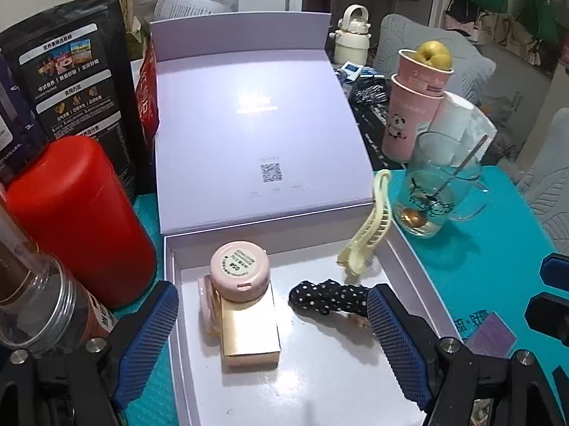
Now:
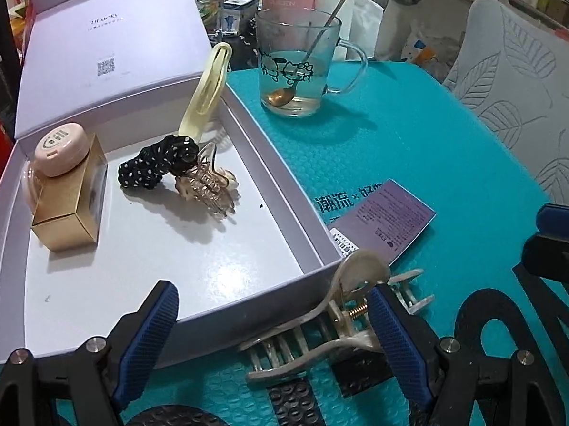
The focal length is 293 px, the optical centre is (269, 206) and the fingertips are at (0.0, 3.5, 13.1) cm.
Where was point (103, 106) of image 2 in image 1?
[273, 221]
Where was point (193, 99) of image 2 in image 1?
[363, 231]
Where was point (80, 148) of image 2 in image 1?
[267, 277]
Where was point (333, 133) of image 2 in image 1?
[450, 258]
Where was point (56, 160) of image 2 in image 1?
[248, 292]
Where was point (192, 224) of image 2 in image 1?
[362, 348]
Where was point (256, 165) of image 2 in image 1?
[411, 298]
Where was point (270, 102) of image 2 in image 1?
[406, 221]
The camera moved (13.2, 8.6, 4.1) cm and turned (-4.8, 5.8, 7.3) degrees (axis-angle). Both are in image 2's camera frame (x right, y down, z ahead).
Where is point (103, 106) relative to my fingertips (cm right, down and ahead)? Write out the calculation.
Same point in image 1: (273, 221)
Lens distortion: too large to triangulate
Estimated depth ≈ 23.0 cm
Right of the camera ≈ -15.6 cm
Down from the camera ≈ -9.3 cm
Offset = (right, down, depth) - fingertips = (-15.6, -9.3, 23.0) - (0.0, 3.5, 13.1) = (-15.6, -12.8, 9.9) cm
Between the fingers? no
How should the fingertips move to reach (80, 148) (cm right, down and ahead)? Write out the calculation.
Same point in image 1: (267, 277)
Lens distortion: too large to triangulate
Estimated depth ≈ 19.4 cm
Right of the camera ≈ -15.1 cm
Down from the camera ≈ -4.6 cm
Offset = (right, down, depth) - fingertips = (-15.1, -4.6, 19.4) - (0.0, 3.5, 13.1) = (-15.1, -8.1, 6.3) cm
Between the fingers? no
